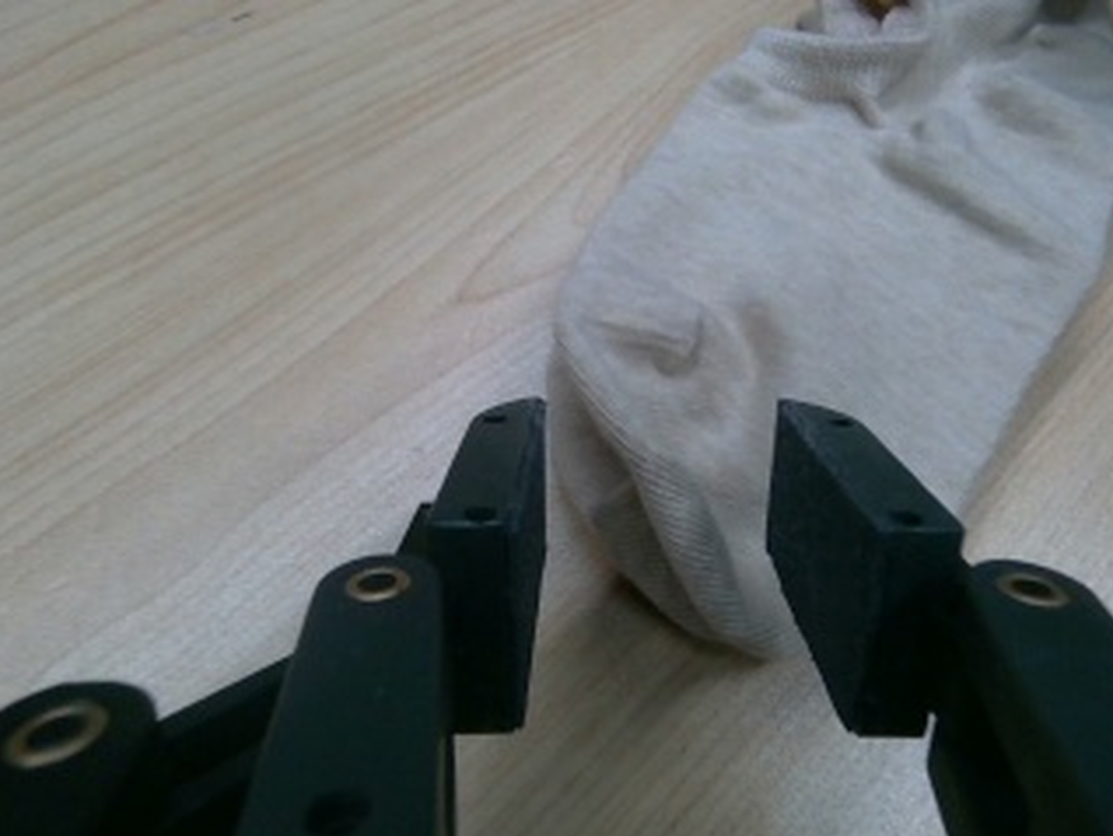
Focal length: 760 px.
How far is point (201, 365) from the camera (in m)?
0.144
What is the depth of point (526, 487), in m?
0.079
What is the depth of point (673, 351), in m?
0.119
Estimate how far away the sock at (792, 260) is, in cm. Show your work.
Real span ≈ 8.2 cm
Opposite edges: (639, 174), (1023, 391)
Span in pixels = √((1023 - 639)² + (391 - 174)²) = 441 px
Depth = focal length · real span / span in pixels = 760 · 8.2 / 441 = 14.1 cm
